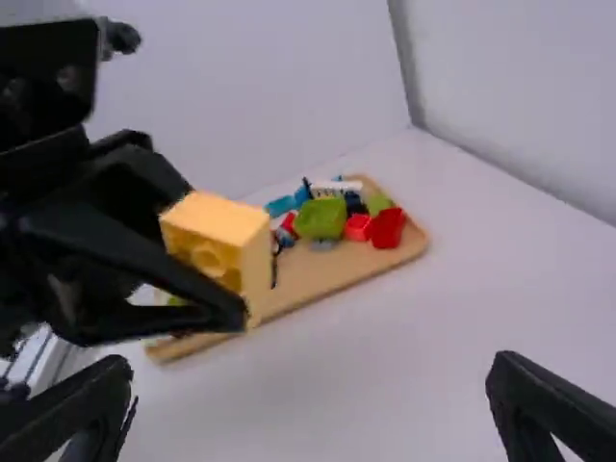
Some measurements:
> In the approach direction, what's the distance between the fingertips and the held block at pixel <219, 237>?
~3.7 cm
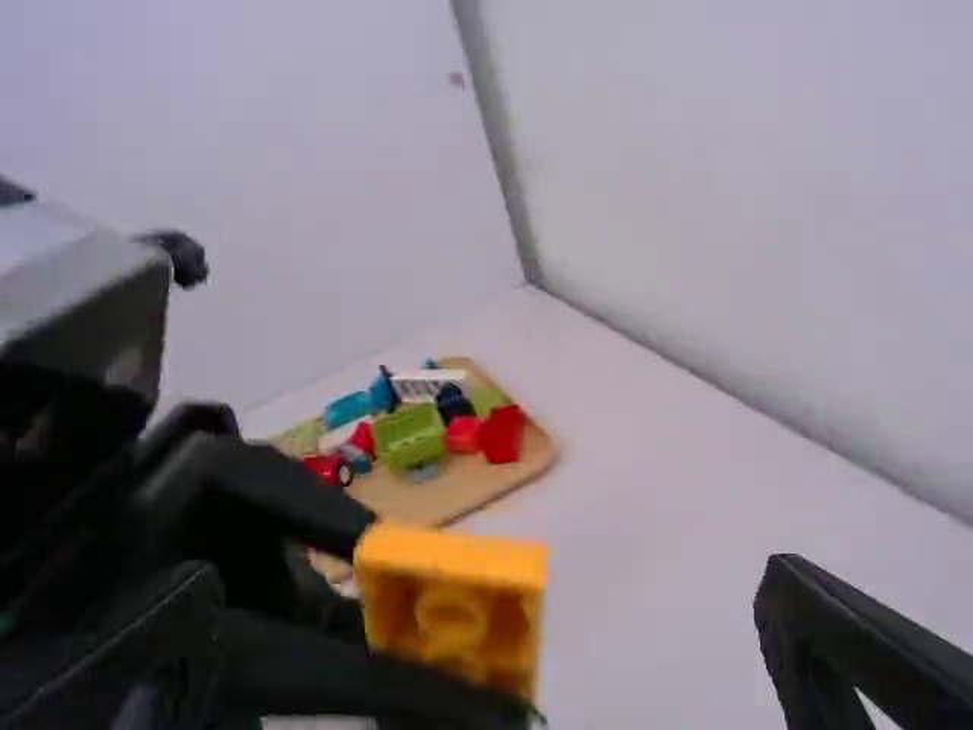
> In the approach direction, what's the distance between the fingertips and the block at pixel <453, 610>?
~0.7 cm
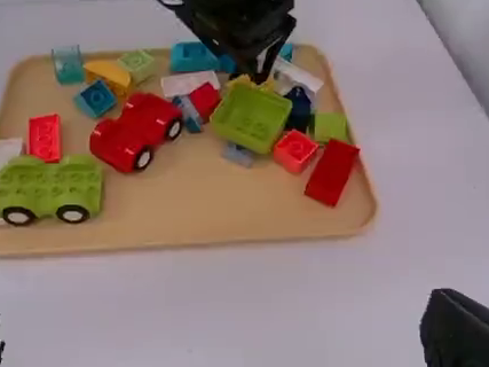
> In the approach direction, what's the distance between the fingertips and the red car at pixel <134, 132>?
~34.2 cm
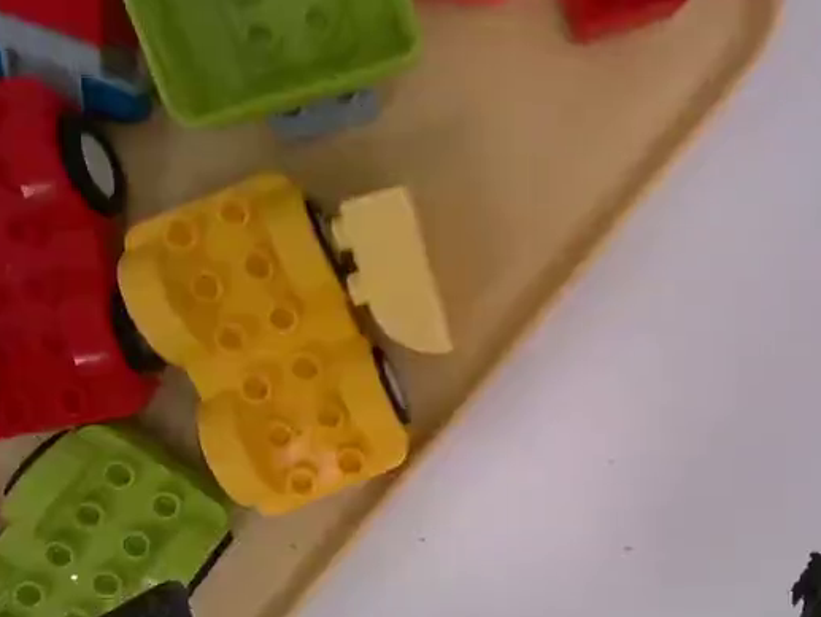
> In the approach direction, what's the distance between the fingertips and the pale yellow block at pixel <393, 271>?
~10.3 cm
